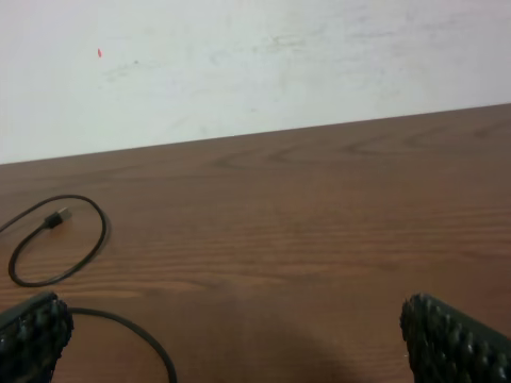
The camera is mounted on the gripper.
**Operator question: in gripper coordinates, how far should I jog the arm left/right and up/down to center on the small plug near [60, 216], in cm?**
left 23.0 and down 15.4

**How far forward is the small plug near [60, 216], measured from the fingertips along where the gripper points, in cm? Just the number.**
31.6

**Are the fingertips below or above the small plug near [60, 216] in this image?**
below

